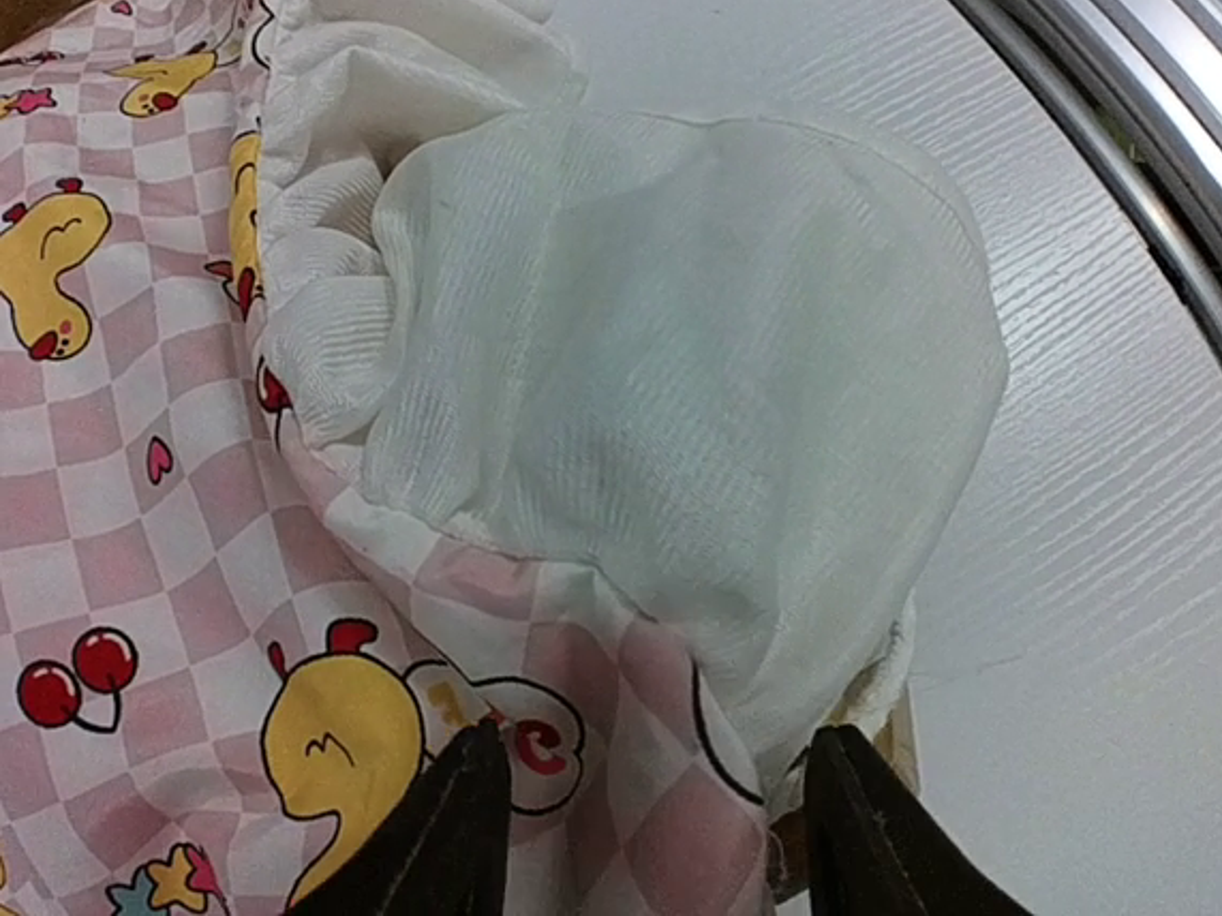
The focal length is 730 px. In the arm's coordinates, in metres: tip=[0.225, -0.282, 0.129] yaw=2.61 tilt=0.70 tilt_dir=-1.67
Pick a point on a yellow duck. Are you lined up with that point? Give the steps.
Yellow duck: pixel (54, 236)
Spot straight below the gripper: (662, 766)
Error right in the picture ~ -0.136 m
Error up in the picture ~ 0.092 m
Picture right, in the arm's axes = (cos(yaw), sin(yaw)) = (cos(2.61), sin(2.61)) = (-0.862, 0.507)
Picture up, in the arm's axes = (-sin(yaw), cos(yaw)) = (-0.507, -0.862)
Move = error right * picture right + error up * picture up = -0.136 * (-0.862, 0.507) + 0.092 * (-0.507, -0.862) = (0.071, -0.148) m
Goal = tip + move = (0.225, -0.282) + (0.071, -0.148) = (0.296, -0.430) m
Distance to move = sqrt(0.071**2 + (-0.148)**2) = 0.164 m
Lined up (within 0.02 m)? 0.164 >= 0.02, so no
